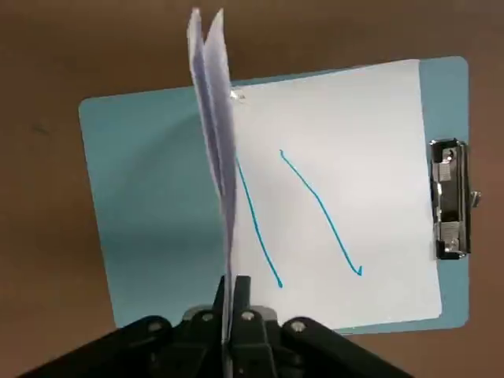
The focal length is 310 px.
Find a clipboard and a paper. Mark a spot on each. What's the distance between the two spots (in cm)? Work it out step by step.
Clipboard: at (144, 145), depth ≈ 25.2 cm
Paper: at (333, 239), depth ≈ 25.5 cm
Offset across the image ≈ 17.5 cm
Depth offset = 25.5 − 25.2 = 0.3 cm
Straight-line distance = √(offset across the image² + depth offset²) = √(17.5² + 0.3²) = 17.5 cm
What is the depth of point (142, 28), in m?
0.240
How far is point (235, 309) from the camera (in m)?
0.118
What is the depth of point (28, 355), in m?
0.285
